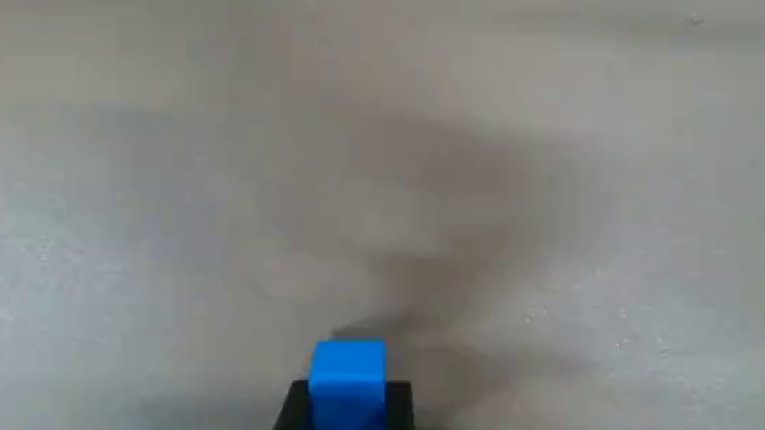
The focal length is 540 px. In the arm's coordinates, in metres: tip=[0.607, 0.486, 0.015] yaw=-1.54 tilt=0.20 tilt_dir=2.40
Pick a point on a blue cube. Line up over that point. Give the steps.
Blue cube: at (348, 383)
Spot straight below the gripper: (354, 404)
Gap right in the picture ~ 0.002 m
Gap up in the picture ~ 0.018 m
Picture right, in the arm's axes = (cos(yaw), sin(yaw)) = (cos(-1.54), sin(-1.54)) = (0.031, -1.000)
Picture up, in the arm's axes = (-sin(yaw), cos(yaw)) = (1.000, 0.031)
Move = gap right * picture right + gap up * picture up = 0.002 * (0.031, -1.000) + 0.018 * (1.000, 0.031) = (0.018, -0.001) m
New position = tip + move = (0.607, 0.486) + (0.018, -0.001) = (0.625, 0.485) m
Length of the move = sqrt(0.018**2 + (-0.001)**2) = 0.018 m
Already lined up (within 0.02 m)? 0.018 < 0.02, so yes
